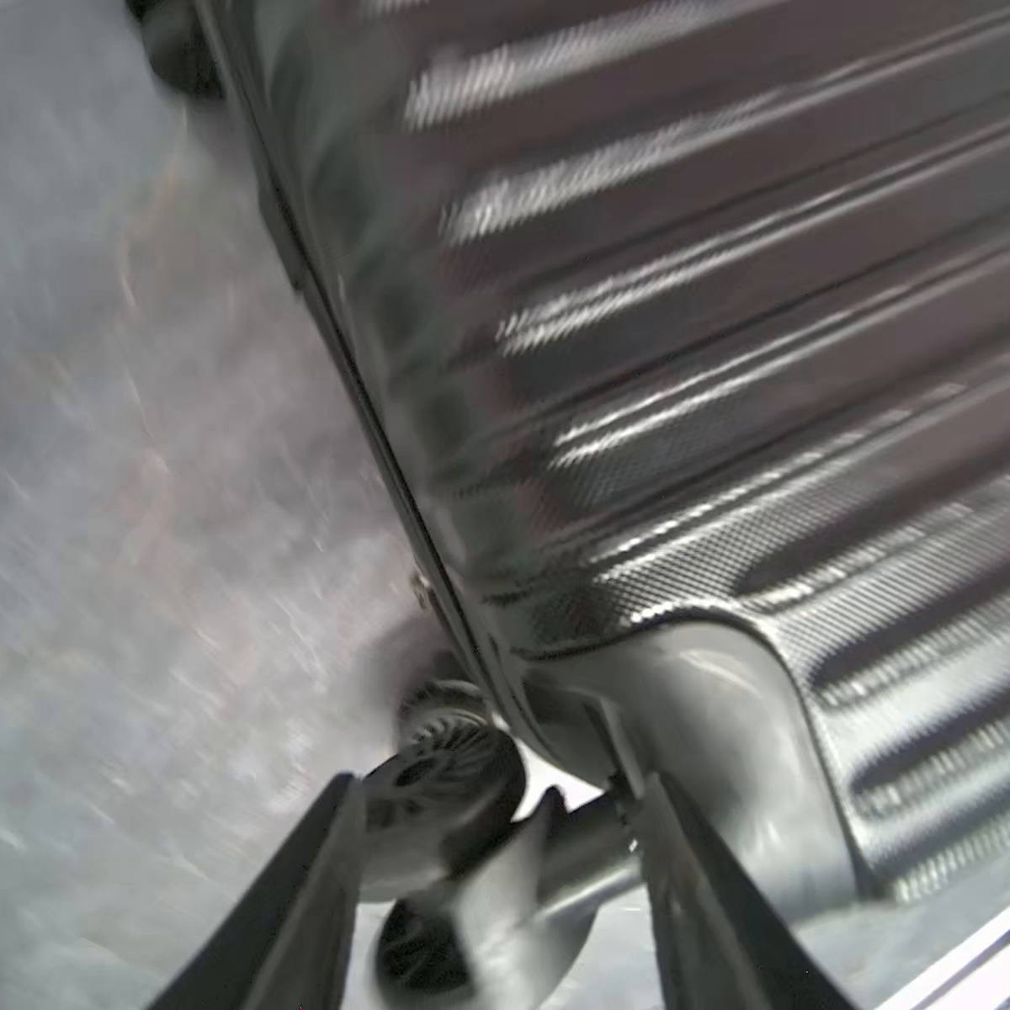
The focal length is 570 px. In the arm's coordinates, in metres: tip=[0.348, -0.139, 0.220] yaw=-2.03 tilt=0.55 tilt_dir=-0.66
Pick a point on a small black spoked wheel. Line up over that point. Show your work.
Small black spoked wheel: at (443, 839)
Spot straight below the gripper: (448, 620)
Error right in the image ≈ -0.009 m
Error up in the image ≈ -0.013 m
Image right, in the arm's axes = (cos(yaw), sin(yaw)) = (cos(-2.03), sin(-2.03)) = (-0.443, -0.896)
Image up, in the arm's axes = (-sin(yaw), cos(yaw)) = (0.896, -0.443)
Move = error right × image right + error up × image up = -0.009 × (-0.443, -0.896) + (-0.013) × (0.896, -0.443) = (-0.008, 0.014) m
New position = tip + move = (0.348, -0.139) + (-0.008, 0.014) = (0.340, -0.125) m
Distance to move = √((-0.008)² + 0.014²) = 0.016 m
Lined up before the move (within 0.02 m)? 0.016 < 0.02, so yes
